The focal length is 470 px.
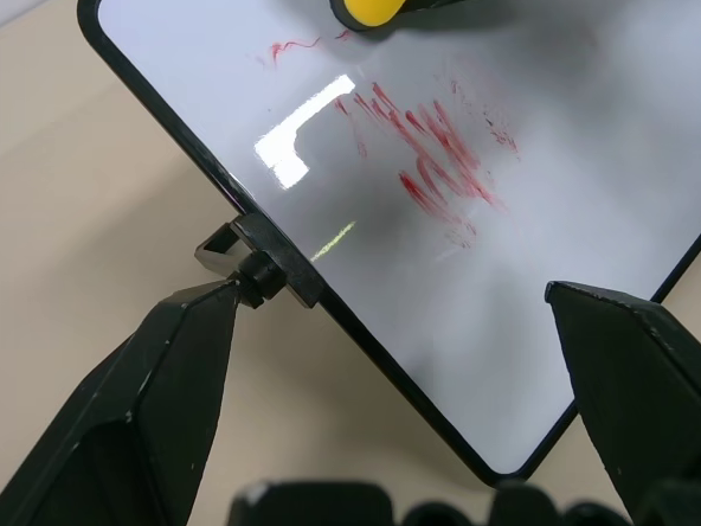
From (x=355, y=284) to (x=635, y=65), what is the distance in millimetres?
137

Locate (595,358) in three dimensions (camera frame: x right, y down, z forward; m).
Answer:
(0.045, 0.018, 0.085)

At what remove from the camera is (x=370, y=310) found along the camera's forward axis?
0.134m

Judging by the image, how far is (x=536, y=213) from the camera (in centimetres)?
15.3

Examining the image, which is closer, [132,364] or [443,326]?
[132,364]

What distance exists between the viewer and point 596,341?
8.5 centimetres

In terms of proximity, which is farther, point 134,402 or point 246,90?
point 246,90

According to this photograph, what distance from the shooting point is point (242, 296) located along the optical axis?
4.85 inches

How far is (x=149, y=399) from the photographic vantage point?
0.063 metres

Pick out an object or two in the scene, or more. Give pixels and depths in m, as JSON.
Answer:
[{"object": "small black side knob", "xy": [258, 267], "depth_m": 0.123}]

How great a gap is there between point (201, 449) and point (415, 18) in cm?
13.6

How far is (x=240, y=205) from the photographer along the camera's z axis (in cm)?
12.5

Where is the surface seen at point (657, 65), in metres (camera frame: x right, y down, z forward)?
(0.118, -0.076, 0.174)

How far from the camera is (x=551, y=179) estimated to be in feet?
0.512

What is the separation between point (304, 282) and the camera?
0.127 m

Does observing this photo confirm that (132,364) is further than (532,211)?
No

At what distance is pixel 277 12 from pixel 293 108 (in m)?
0.029

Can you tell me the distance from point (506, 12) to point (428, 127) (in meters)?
0.053
